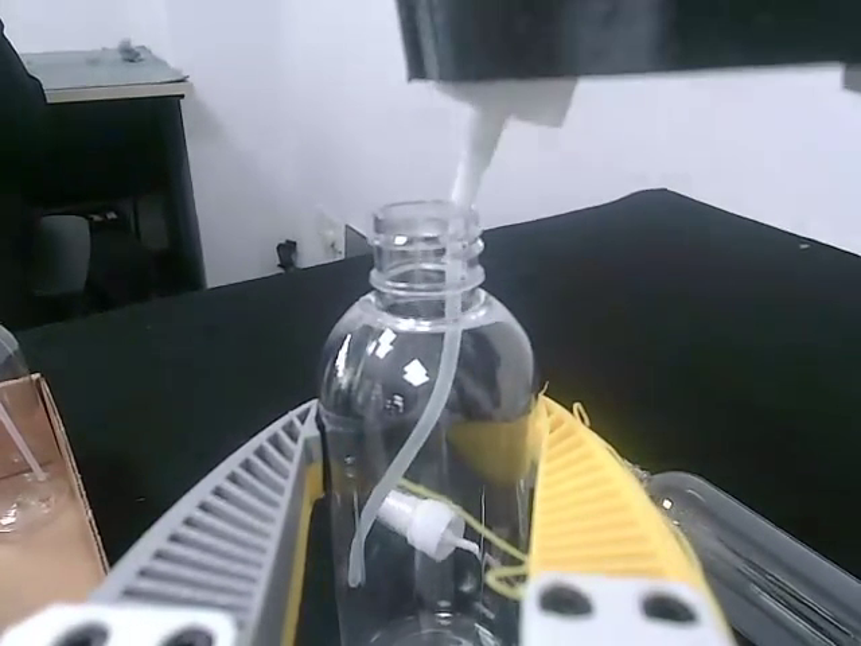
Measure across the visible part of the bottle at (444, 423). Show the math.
True size ≈ 4.1 cm
Edge pixels: (319, 423), (529, 423)
Size in pixels = 529 - 319 = 210 px
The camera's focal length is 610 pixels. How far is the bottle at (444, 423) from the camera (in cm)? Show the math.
Depth = focal length * true size / size in pixels = 610 * 4.1 / 210 = 11.9 cm
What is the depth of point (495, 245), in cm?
64.3
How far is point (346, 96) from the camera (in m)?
1.38
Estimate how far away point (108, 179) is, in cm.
148.4
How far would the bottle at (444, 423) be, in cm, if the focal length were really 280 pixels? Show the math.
Depth = focal length * true size / size in pixels = 280 * 4.1 / 210 = 5.5 cm
